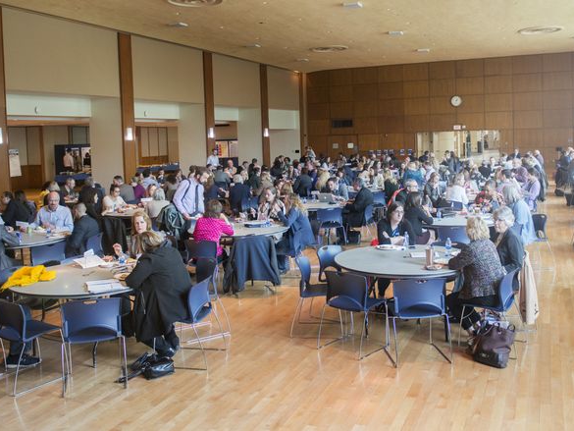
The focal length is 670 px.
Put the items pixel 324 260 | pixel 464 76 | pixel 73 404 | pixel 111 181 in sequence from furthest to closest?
1. pixel 464 76
2. pixel 111 181
3. pixel 324 260
4. pixel 73 404

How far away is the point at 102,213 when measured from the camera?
11397mm

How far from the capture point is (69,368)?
6.18 meters

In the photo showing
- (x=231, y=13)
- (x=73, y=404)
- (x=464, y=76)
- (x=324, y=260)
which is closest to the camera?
(x=73, y=404)

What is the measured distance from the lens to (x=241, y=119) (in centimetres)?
2585

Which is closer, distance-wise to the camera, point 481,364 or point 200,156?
point 481,364

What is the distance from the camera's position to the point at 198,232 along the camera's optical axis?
8.64m

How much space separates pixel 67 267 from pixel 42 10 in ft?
32.6

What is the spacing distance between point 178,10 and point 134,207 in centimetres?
548

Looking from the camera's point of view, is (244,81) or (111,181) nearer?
(111,181)

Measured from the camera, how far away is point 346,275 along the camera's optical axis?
614cm

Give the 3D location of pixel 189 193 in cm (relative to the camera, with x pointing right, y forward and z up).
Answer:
(-165, 1134, 37)

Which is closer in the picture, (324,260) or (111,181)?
(324,260)

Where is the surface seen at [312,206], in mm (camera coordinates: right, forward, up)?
(454, 11796, 157)

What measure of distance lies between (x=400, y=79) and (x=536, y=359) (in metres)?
23.5

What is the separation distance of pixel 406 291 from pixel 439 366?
2.51 ft

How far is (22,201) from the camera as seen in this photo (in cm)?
1115

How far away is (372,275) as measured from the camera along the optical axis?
242 inches

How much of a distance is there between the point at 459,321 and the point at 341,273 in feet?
5.41

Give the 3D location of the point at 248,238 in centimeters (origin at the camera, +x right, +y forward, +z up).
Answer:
(-49, 862, -29)

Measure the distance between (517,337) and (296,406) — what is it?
2692 mm

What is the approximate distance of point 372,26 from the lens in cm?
1800

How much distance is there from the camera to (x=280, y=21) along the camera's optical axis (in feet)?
54.5
